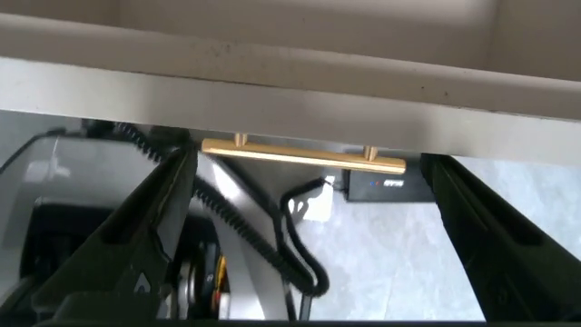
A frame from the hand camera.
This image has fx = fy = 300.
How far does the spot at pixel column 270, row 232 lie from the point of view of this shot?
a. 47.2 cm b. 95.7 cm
a
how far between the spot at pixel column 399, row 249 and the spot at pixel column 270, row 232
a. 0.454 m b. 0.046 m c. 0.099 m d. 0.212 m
a
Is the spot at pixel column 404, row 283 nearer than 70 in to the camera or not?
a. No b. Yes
b
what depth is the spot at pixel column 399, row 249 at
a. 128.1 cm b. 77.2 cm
b
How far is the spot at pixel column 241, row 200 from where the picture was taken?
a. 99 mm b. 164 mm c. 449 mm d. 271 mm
c
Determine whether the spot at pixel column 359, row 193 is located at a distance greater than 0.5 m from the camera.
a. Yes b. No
a
